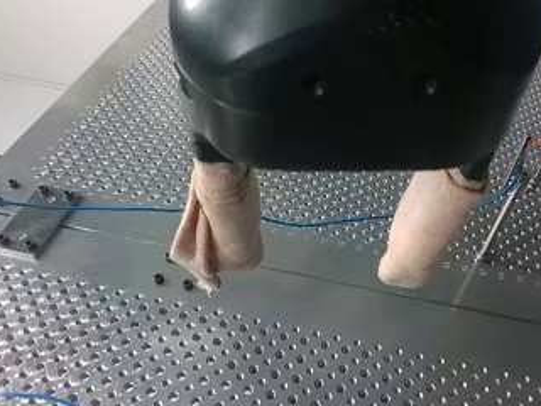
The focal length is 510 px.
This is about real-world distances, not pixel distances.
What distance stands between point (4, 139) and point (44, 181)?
1.250m

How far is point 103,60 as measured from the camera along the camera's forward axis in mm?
843

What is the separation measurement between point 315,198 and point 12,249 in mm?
336

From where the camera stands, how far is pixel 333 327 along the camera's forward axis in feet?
1.632

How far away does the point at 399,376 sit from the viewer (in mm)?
461

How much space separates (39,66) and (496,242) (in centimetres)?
179.1

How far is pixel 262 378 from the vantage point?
1.494 feet

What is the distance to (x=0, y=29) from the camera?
1.837 meters

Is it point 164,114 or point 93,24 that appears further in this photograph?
point 93,24

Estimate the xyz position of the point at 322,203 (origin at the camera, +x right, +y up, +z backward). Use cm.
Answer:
(6.3, -0.1, -62.6)

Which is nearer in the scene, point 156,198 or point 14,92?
point 156,198

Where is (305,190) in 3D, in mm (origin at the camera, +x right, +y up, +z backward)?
(44, 16, -644)

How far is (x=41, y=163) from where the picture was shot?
0.653 meters

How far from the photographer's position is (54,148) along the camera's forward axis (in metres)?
0.676

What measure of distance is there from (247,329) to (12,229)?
278mm

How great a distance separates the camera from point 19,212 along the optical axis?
23.03 inches

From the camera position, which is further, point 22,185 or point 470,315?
point 22,185
